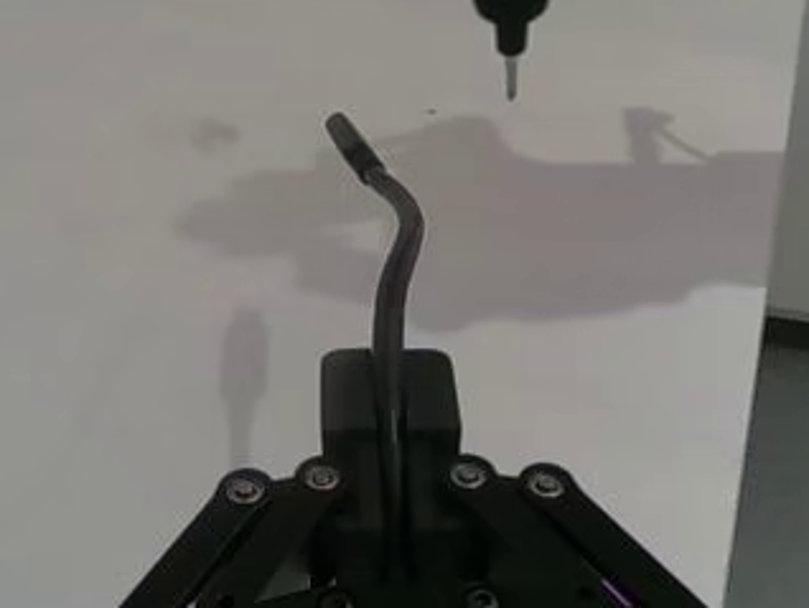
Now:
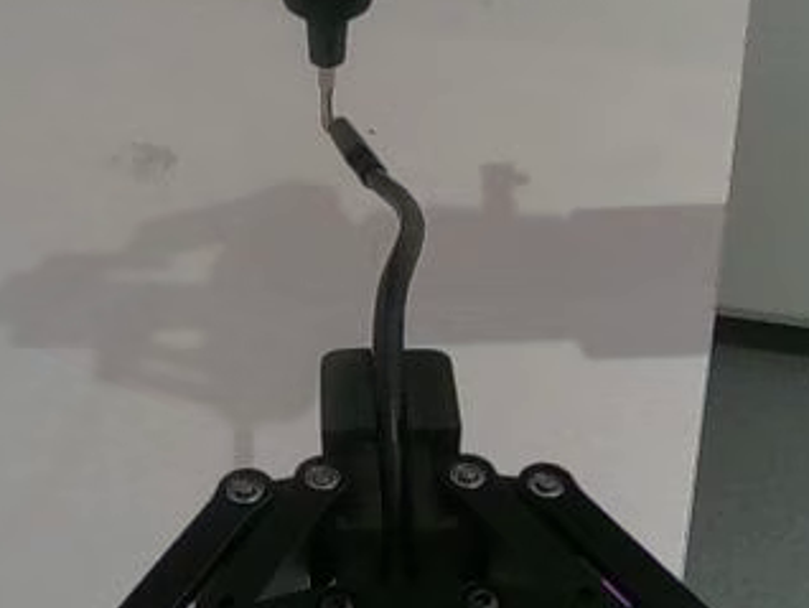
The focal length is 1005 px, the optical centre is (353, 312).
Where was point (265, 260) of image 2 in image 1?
[309, 243]
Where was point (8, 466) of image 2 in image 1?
[51, 441]
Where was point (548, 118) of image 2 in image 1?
[596, 106]
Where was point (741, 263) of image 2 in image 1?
[789, 266]
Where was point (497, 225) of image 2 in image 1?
[542, 212]
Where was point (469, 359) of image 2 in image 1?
[511, 347]
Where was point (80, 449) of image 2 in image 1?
[121, 425]
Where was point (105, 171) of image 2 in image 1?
[151, 152]
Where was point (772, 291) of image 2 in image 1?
out of view
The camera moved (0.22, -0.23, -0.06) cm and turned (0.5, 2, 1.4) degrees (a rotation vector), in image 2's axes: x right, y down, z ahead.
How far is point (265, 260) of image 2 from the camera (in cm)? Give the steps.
In image 1: (309, 243)
Lens distortion: small
Corrected for the turn = (309, 243) rotated by (-0.5, -2, -1.4) degrees = (272, 253)
Shift in x = 272 - 265 = 7 px, too small to triangulate
Depth ≈ 36.1 cm
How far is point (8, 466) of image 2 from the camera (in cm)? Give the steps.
In image 1: (51, 441)
Lens distortion: small
Corrected for the turn = (51, 441) rotated by (-0.5, -2, -1.4) degrees = (15, 459)
Shift in x = 15 - 8 = 7 px, too small to triangulate
Depth ≈ 30.7 cm
